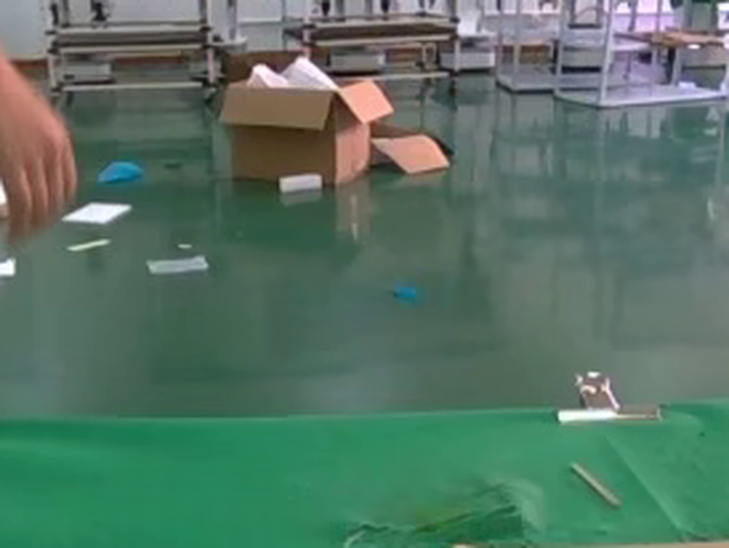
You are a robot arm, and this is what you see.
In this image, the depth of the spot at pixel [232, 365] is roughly 8 feet.
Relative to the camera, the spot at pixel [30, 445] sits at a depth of 2 feet.
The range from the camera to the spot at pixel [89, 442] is 2 feet.
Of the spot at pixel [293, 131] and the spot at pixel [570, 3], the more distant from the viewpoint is the spot at pixel [570, 3].
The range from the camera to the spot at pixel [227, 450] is 2 feet.
